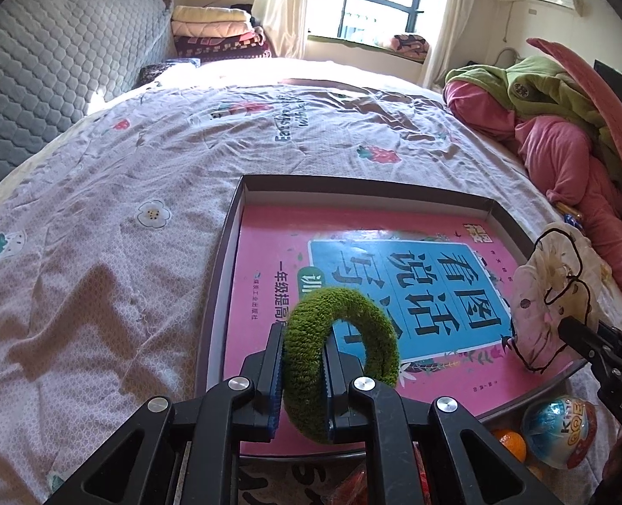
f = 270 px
Q1. Say whether the point at <351, 369> sits closer to the lens than the pink book at <352, 261> does.
A1. Yes.

Q2. Would you say the lilac bedspread at <93, 226> sits under 10 cm away from the camera?
A2. No.

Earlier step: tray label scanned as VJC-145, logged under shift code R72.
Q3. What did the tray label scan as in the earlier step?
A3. VJC-145

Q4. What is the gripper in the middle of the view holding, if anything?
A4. A fuzzy green ring

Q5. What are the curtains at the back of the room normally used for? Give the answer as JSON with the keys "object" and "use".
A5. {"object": "curtains", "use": "covering a window to block light and give privacy"}

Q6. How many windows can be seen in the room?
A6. There is one window in view.

Q7. What distance separates the shallow dark box at <352, 185> from the camera?
A7. 26.1 cm.

